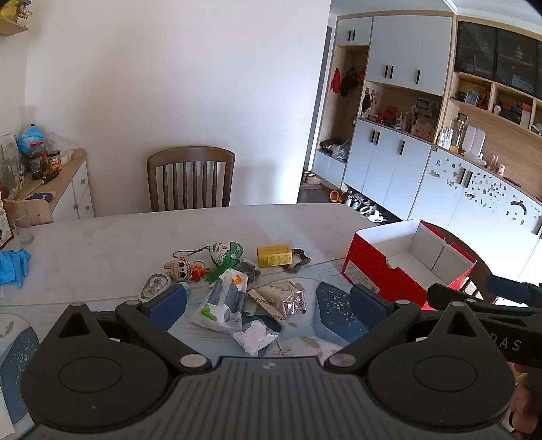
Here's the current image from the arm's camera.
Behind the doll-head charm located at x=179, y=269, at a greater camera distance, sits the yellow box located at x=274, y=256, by 8.7 cm.
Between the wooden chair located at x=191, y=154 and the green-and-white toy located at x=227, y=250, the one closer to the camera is the green-and-white toy.
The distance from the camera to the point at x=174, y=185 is 124.0 cm.
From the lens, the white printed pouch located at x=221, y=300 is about 38.1 cm away.
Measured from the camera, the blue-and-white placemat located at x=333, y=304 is 46.1 cm away.
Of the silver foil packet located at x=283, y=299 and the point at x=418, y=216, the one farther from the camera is the point at x=418, y=216.
